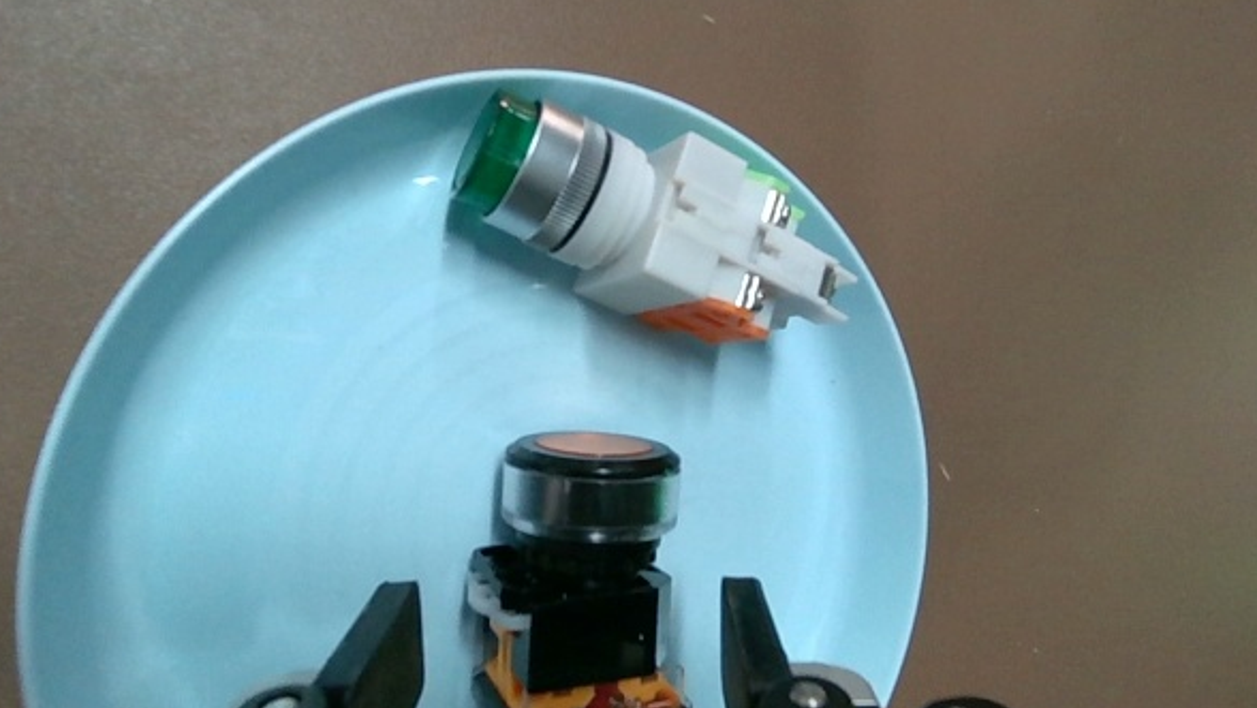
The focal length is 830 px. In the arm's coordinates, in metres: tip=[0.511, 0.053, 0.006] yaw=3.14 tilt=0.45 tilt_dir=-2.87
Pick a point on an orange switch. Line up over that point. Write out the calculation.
Orange switch: pixel (586, 587)
Where the gripper would land: (573, 619)
Offset right in the image ≈ -0.002 m
Offset up in the image ≈ 0.010 m
Image right, in the arm's axes = (cos(yaw), sin(yaw)) = (cos(3.14), sin(3.14)) = (-1.000, 0.002)
Image up, in the arm's axes = (-sin(yaw), cos(yaw)) = (-0.002, -1.000)
Move = offset right × image right + offset up × image up = -0.002 × (-1.000, 0.002) + 0.010 × (-0.002, -1.000) = (0.002, -0.010) m
New position = tip + move = (0.511, 0.053) + (0.002, -0.010) = (0.513, 0.043) m
Distance to move = √(0.002² + (-0.010)²) = 0.010 m
Already lined up (within 0.02 m)? 0.010 < 0.02, so yes
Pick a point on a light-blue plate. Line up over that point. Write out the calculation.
Light-blue plate: pixel (257, 428)
Where the gripper would land: (573, 619)
Offset right in the image ≈ -0.057 m
Offset up in the image ≈ 0.040 m
Image right, in the arm's axes = (cos(yaw), sin(yaw)) = (cos(3.14), sin(3.14)) = (-1.000, 0.002)
Image up, in the arm's axes = (-sin(yaw), cos(yaw)) = (-0.002, -1.000)
Move = offset right × image right + offset up × image up = -0.057 × (-1.000, 0.002) + 0.040 × (-0.002, -1.000) = (0.057, -0.040) m
New position = tip + move = (0.511, 0.053) + (0.057, -0.040) = (0.568, 0.013) m
Distance to move = √(0.057² + (-0.040)²) = 0.070 m
Already lined up (within 0.02 m)? 0.070 ≥ 0.02, so no
